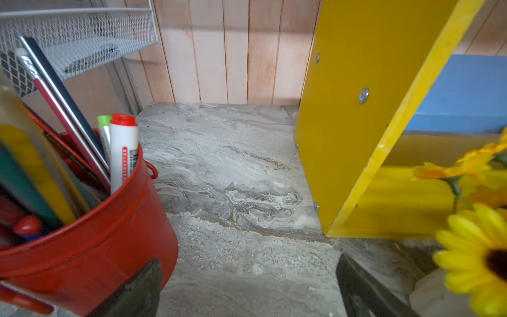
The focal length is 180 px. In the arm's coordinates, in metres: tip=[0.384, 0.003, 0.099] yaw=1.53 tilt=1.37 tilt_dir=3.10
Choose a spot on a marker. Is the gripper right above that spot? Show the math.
Marker: at (124, 129)
Going straight down, the gripper lands at: (247, 313)
Error right in the image: about -0.079 m
Error up in the image: about 0.055 m
Image right, in the arm's axes = (cos(yaw), sin(yaw)) = (cos(1.53), sin(1.53)) = (0.041, 0.999)
Image up, in the arm's axes = (-sin(yaw), cos(yaw)) = (-0.999, 0.041)
Move = error right * image right + error up * image up = -0.079 * (0.041, 0.999) + 0.055 * (-0.999, 0.041) = (-0.058, -0.077) m
Target = tip + move = (0.384, 0.003) + (-0.058, -0.077) = (0.326, -0.074) m
Length of the move = sqrt((-0.058)^2 + (-0.077)^2) = 0.096 m
Lined up (within 0.02 m)? 0.096 >= 0.02, so no
